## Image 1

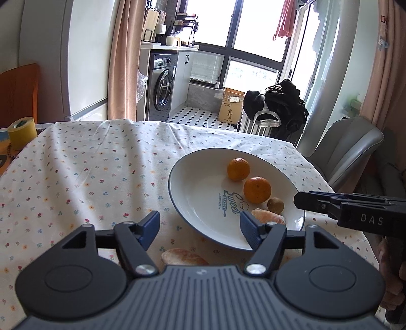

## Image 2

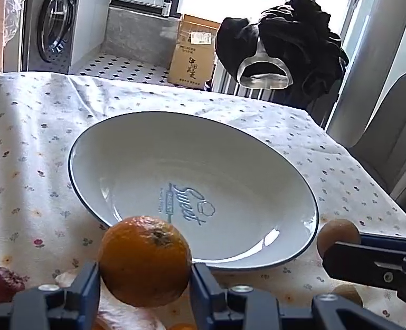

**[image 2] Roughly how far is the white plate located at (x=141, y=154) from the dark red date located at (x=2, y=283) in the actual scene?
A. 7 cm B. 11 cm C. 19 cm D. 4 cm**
C

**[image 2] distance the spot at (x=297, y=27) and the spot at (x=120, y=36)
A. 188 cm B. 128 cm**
A

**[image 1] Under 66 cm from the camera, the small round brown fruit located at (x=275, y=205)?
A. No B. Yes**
B

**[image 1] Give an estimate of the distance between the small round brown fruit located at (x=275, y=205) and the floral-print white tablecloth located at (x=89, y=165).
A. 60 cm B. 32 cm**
B

